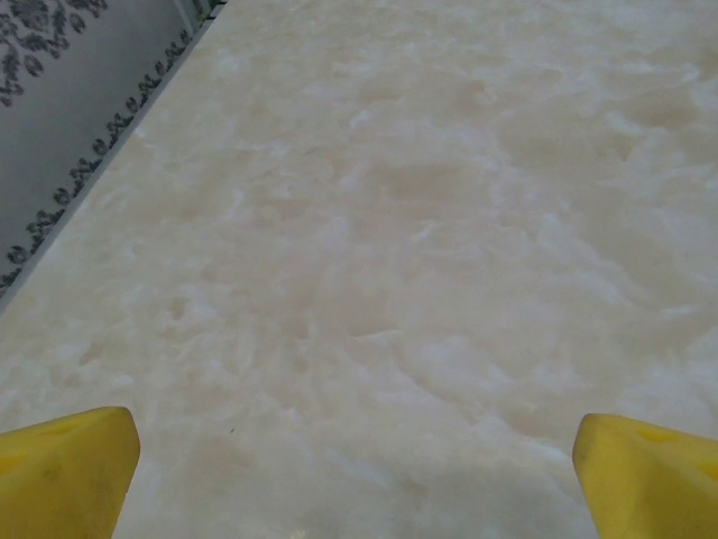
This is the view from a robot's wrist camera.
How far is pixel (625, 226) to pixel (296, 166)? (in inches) 7.3in
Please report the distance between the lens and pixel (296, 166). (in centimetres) 27.8cm
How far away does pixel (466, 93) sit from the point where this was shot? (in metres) 0.290m
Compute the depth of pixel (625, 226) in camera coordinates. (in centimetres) 21.5cm
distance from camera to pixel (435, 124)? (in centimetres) 27.8cm
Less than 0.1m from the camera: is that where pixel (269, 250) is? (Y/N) N
